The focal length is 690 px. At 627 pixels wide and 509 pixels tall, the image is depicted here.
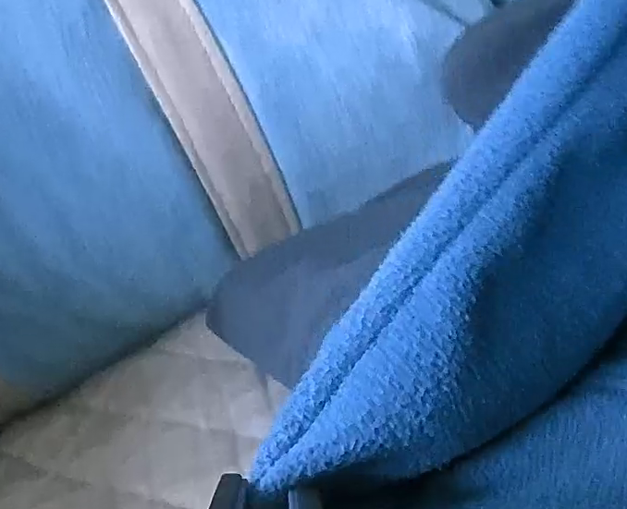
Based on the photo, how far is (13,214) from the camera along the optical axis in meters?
0.337

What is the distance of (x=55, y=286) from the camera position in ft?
1.153

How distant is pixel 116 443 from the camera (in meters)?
0.330

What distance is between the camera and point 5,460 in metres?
0.359

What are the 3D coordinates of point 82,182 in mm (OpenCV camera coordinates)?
(-119, -40, 345)

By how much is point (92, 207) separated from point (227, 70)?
0.101m

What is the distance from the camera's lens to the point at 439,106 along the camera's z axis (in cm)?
37.8

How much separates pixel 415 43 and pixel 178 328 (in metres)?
0.210

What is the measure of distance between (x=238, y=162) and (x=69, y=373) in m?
0.155

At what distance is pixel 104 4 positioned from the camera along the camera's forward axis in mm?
342

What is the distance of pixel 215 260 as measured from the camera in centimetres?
37.9

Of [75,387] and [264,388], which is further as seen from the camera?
[75,387]

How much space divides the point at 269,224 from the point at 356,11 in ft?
0.422

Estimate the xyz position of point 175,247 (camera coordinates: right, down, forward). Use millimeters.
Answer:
(-75, -5, 368)

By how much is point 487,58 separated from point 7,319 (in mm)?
293

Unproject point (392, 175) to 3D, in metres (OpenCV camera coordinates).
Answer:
(0.044, -0.045, 0.385)

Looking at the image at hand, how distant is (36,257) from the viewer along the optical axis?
0.344 m

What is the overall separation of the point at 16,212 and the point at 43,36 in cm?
9.6

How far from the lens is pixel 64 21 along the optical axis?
338mm
